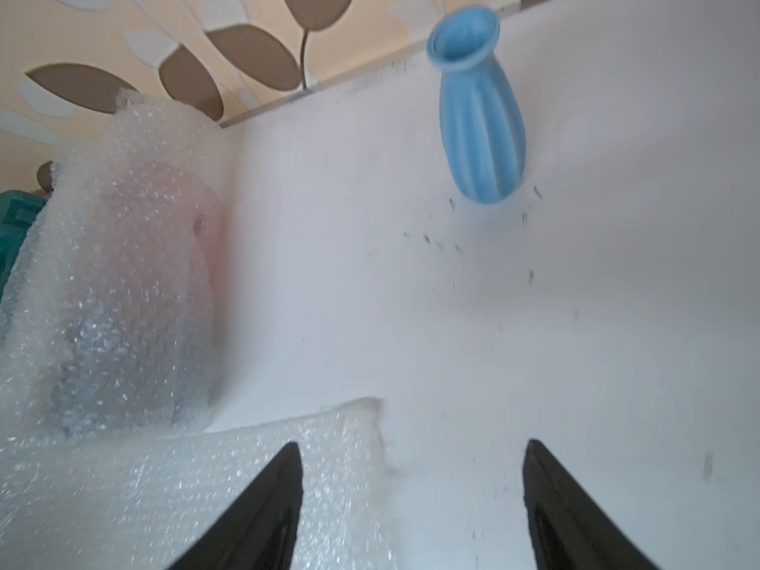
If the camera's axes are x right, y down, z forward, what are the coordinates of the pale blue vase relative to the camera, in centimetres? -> (5.3, -9.1, 21.6)
